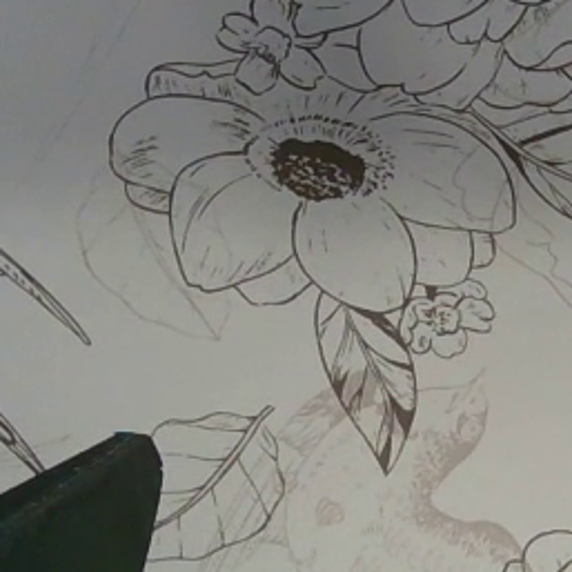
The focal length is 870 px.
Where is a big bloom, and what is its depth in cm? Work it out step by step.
Position in the image: (361, 194)
Opposite edges: (120, 176), (512, 212)
Size in the image = sqrt((512 - 120)^2 + (212 - 176)^2) = 394 px
Real size ≈ 9.8 cm
Depth = focal length * real size / size in the image = 870 * 9.8 / 394 = 21.6 cm
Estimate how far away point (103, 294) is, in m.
0.222
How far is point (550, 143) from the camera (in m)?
0.220
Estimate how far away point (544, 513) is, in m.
0.246
